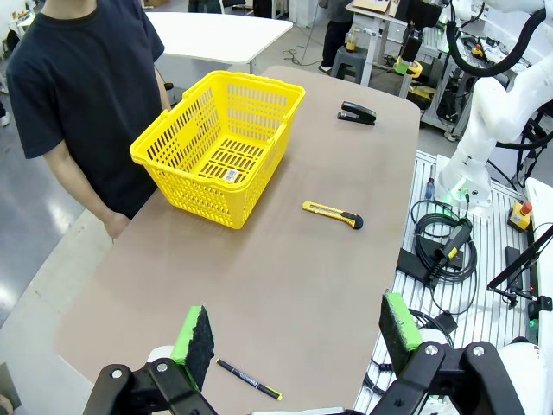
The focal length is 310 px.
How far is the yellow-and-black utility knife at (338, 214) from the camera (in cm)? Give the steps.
True span ≈ 14.1 cm
Endpoints: (305, 202), (362, 224)
Span in pixels = √((362 − 305)² + (224 − 202)²) = 61 px
Depth = focal length × true span / span in pixels = 310 × 14.1 / 61 = 71.7 cm
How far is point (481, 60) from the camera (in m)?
1.785
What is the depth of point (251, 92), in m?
0.751
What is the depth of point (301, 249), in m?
0.658
